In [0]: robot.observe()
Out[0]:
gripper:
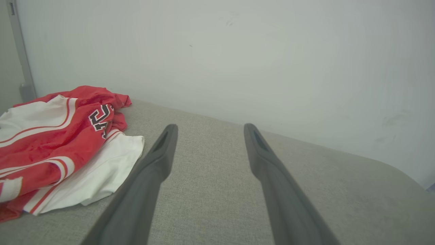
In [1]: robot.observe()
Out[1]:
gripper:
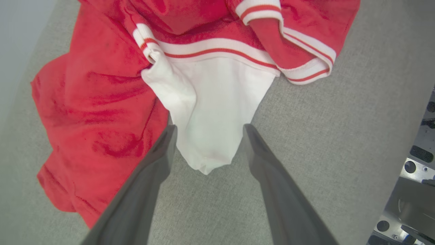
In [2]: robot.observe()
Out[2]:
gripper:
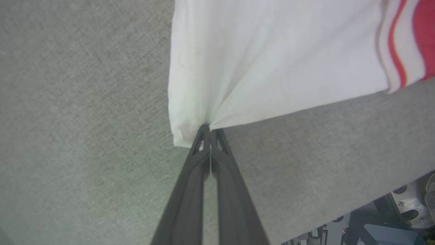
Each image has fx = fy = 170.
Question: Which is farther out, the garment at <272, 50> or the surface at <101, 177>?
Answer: The farther one is the surface at <101, 177>.

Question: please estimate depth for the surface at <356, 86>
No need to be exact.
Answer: It's roughly 0.08 meters from the lens.

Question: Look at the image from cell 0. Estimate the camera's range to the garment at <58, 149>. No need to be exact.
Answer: Maybe 0.24 meters.

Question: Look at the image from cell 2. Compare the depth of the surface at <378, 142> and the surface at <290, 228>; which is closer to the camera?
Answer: The surface at <378, 142> is nearer the lens.

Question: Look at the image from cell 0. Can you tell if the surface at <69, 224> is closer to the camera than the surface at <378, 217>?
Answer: Yep.

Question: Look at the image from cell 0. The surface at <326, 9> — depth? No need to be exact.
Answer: Maybe 0.49 meters.

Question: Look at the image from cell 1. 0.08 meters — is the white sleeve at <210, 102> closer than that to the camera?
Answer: Nope.

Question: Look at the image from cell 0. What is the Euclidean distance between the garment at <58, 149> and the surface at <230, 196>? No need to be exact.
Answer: The distance is about 0.27 meters.

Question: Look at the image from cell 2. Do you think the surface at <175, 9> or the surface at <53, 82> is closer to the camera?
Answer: It's the surface at <175, 9>.

